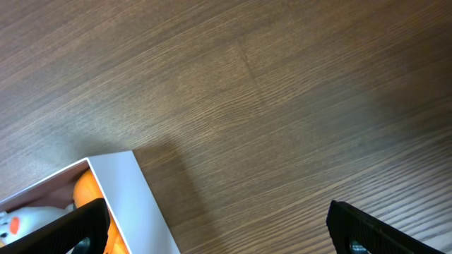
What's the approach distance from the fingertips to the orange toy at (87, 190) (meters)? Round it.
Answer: 0.13
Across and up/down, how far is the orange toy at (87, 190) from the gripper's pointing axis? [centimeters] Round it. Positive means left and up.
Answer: [15, -10]
